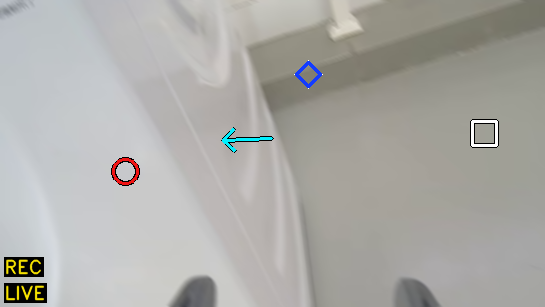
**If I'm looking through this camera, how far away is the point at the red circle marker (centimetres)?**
25.1cm

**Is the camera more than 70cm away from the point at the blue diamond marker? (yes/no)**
yes

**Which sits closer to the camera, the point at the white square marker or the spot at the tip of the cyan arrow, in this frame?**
the spot at the tip of the cyan arrow

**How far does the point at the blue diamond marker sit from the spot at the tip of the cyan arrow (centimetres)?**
69.7cm

